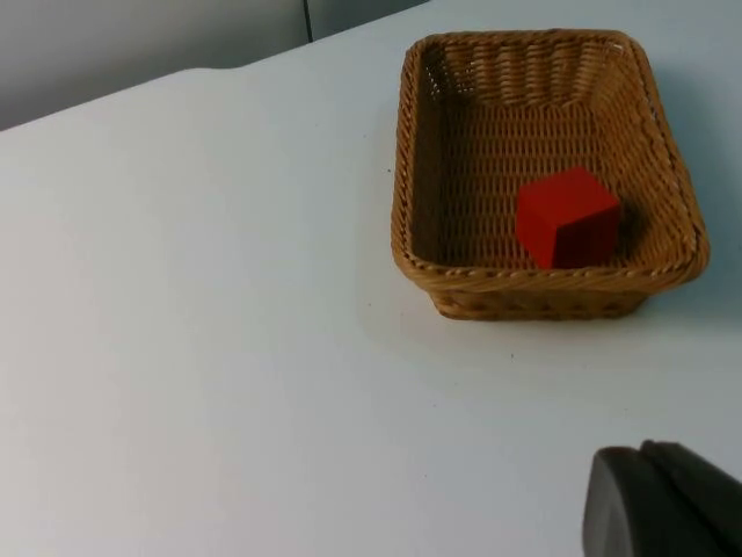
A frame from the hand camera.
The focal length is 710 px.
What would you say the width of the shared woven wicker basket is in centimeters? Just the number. 20.2
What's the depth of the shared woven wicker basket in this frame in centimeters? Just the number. 51.4
